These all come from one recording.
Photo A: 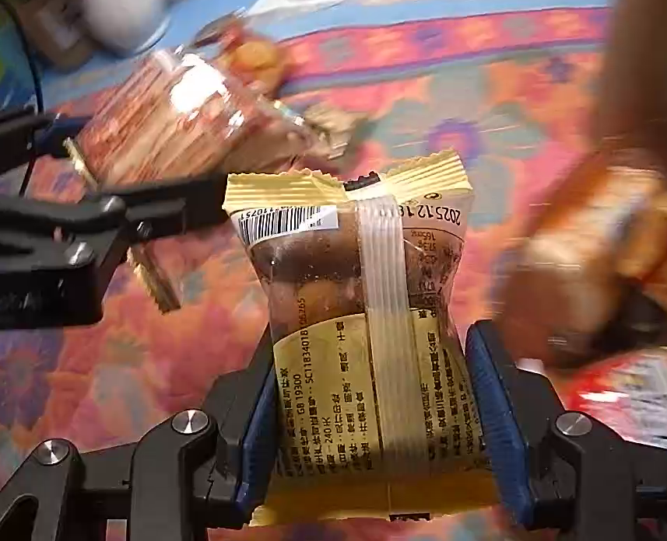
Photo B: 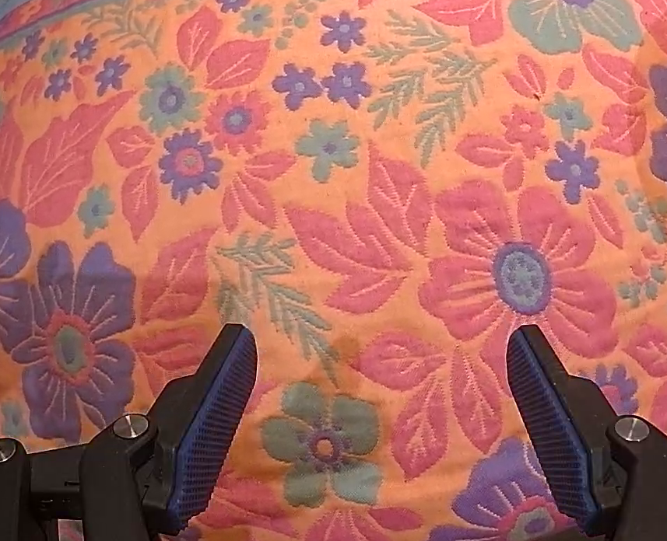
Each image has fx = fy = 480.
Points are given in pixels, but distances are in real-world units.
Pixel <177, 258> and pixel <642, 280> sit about 24.9 cm from each other.
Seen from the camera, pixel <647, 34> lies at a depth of 23.5 cm.
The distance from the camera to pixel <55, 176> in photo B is 27.2 cm.
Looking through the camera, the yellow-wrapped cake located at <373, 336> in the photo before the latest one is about 10.1 cm away.
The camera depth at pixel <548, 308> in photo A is 19.0 cm.
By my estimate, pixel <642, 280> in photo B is 21.3 cm from the camera.
